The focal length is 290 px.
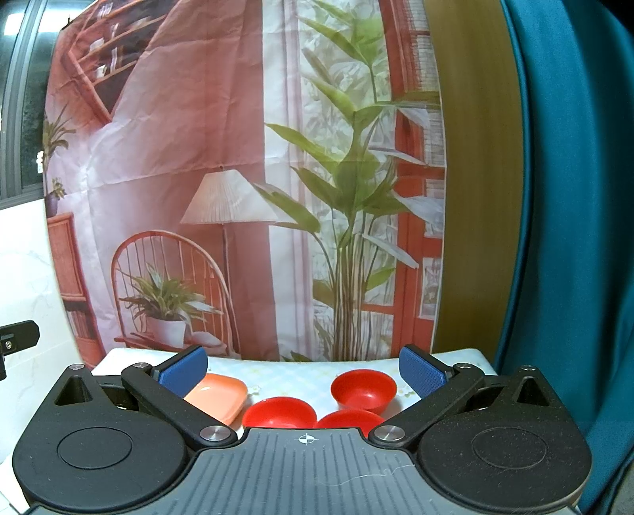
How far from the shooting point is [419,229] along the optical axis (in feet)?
2.004

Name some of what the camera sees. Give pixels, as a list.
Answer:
- teal curtain [574, 218]

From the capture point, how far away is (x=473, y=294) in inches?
26.23

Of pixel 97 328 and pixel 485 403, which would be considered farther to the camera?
pixel 97 328

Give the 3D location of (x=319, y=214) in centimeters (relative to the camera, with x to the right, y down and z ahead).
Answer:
(3.6, -13.3, 63.7)

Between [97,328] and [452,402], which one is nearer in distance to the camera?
[452,402]

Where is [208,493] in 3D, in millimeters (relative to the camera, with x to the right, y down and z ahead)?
(-16, 38, 39)

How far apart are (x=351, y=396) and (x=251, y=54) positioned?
0.773 metres

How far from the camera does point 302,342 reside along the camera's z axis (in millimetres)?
744

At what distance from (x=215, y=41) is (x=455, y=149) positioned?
24.61 inches

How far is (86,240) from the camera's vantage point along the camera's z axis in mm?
752

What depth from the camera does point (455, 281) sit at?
0.643 m

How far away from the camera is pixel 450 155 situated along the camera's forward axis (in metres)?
0.554

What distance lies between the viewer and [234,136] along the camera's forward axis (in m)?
0.606

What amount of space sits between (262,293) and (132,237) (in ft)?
1.324

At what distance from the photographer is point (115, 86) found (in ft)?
1.945

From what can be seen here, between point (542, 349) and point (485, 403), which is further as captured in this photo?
point (542, 349)

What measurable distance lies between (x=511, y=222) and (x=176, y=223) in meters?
0.854
